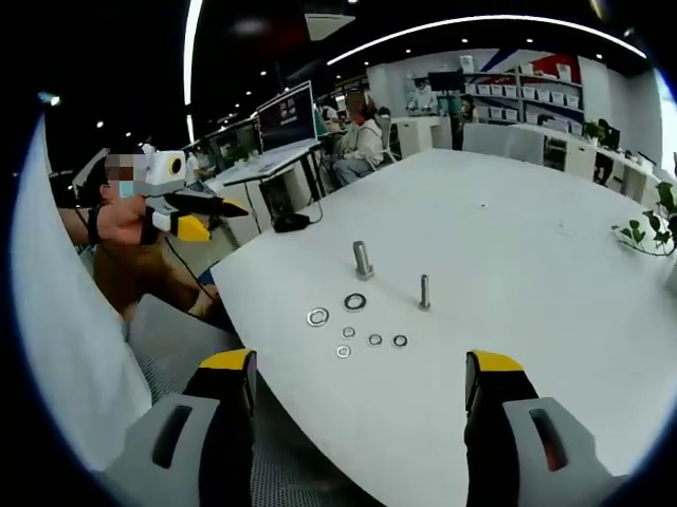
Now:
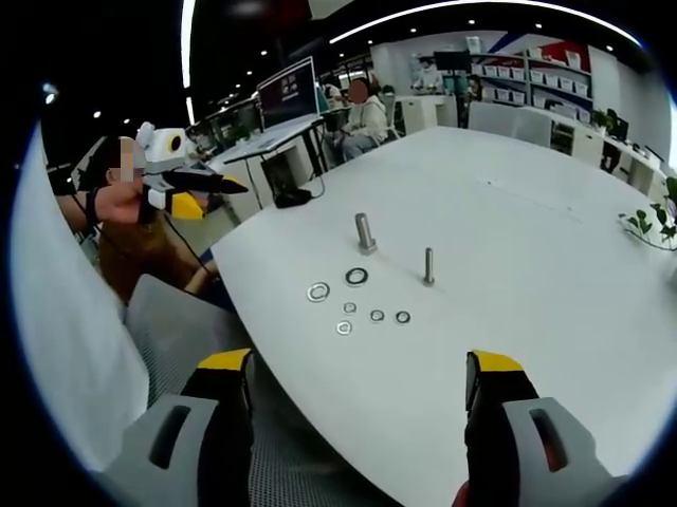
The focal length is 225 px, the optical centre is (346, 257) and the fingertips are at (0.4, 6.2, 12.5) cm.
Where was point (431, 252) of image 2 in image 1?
[426, 279]
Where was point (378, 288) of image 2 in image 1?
[375, 314]
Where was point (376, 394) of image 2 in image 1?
[375, 414]
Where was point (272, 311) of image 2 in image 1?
[272, 334]
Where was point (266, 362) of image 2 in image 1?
[266, 383]
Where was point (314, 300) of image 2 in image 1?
[314, 325]
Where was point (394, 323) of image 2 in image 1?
[392, 347]
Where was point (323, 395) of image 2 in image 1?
[323, 415]
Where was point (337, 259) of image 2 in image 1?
[336, 285]
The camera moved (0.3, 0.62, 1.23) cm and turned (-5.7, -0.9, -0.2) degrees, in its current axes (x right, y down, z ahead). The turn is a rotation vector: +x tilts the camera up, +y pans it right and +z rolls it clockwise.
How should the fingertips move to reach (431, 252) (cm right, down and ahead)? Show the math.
Match in image 1: (426, 279)
Lens distortion: small
Without the rotation = (426, 279) rotated by (5.7, 0.9, 0.2) degrees = (430, 257)
Disparity in y = 257 - 252 = 5 px, too small to triangulate
Depth by eye: about 26.1 cm
Right of the camera: about 10.3 cm
Down from the camera: about -0.5 cm
From the fingertips = (right, down, depth) - fingertips = (10.3, -0.5, 26.1) - (0.4, 6.2, 12.5) = (9.9, -6.7, 13.6) cm
Would the fingertips close on that exact spot? no
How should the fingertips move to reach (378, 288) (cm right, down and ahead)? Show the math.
Match in image 1: (375, 314)
Lens distortion: small
Without the rotation = (375, 314) rotated by (5.7, 0.9, 0.2) degrees = (378, 291)
Disparity in y = 291 - 288 = 3 px, too small to triangulate
Depth by eye: about 31.4 cm
Right of the camera: about 4.5 cm
Down from the camera: about 4.5 cm
From the fingertips = (right, down, depth) - fingertips = (4.5, 4.5, 31.4) - (0.4, 6.2, 12.5) = (4.1, -1.7, 18.9) cm
Would the fingertips close on that exact spot? no
